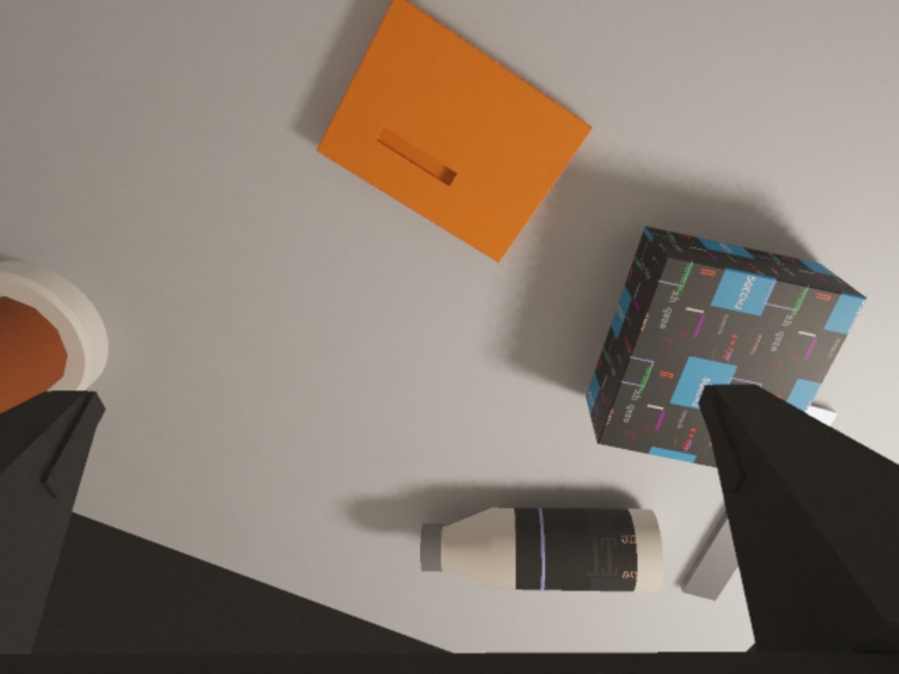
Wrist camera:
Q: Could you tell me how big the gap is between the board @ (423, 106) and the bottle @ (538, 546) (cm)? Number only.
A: 16
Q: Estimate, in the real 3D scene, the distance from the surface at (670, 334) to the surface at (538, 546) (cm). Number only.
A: 16
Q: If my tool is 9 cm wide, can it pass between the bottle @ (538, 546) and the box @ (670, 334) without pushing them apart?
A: Nope.
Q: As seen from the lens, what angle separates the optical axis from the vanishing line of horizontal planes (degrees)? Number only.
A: 64
